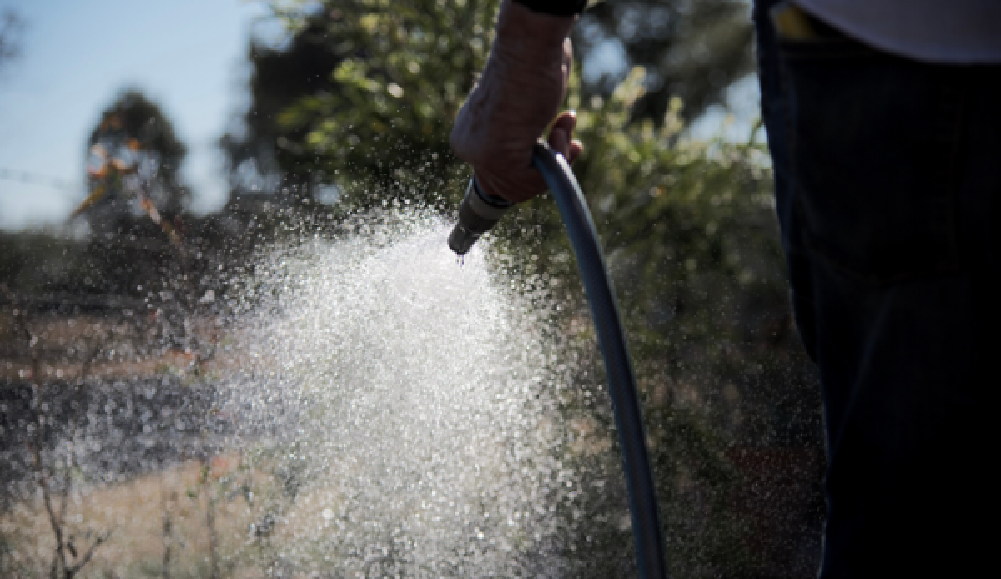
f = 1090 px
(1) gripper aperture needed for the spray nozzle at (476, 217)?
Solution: 3.3 centimeters
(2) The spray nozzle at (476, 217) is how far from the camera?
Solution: 90.9 centimeters
